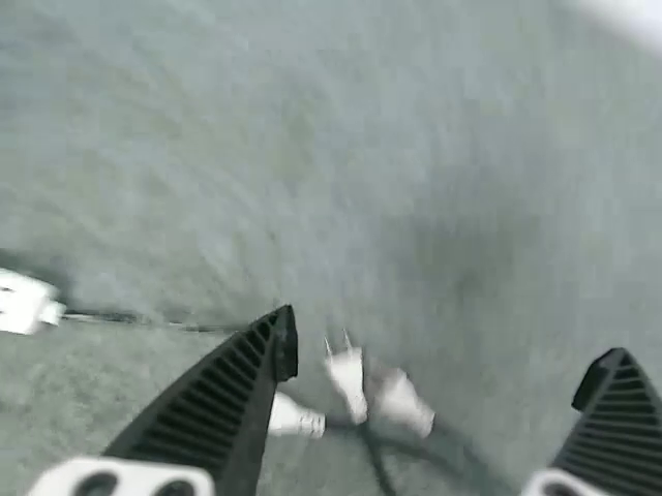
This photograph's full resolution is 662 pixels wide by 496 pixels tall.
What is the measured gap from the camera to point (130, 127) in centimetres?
28.3

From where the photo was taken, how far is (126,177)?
0.280 metres

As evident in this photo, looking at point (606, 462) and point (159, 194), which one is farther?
point (159, 194)

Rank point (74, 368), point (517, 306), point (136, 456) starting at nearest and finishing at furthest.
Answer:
point (136, 456) < point (74, 368) < point (517, 306)

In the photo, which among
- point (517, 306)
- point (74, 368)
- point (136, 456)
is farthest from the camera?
point (517, 306)

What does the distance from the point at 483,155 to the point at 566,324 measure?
0.129 meters

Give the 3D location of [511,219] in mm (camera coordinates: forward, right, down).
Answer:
(322, 127, -17)

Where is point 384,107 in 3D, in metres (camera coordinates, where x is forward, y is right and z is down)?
(0.313, 0.039, -0.091)

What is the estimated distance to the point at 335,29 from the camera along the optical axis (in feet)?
1.025

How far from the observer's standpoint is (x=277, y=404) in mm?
275

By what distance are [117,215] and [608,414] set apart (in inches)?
10.32

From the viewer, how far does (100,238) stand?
274mm

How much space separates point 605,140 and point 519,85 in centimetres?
7.6

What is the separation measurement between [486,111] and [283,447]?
259mm

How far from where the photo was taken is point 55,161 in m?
0.274

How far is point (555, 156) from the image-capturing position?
0.333 m

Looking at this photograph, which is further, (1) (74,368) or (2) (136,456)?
(1) (74,368)

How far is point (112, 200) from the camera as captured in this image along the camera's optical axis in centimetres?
27.8

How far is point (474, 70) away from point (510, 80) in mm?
28

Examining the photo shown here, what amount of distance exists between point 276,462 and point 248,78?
0.238m

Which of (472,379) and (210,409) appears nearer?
(210,409)

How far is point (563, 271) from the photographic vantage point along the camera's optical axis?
32.5cm

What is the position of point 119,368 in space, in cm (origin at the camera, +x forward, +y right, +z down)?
(27.0, -11.9, 7.2)
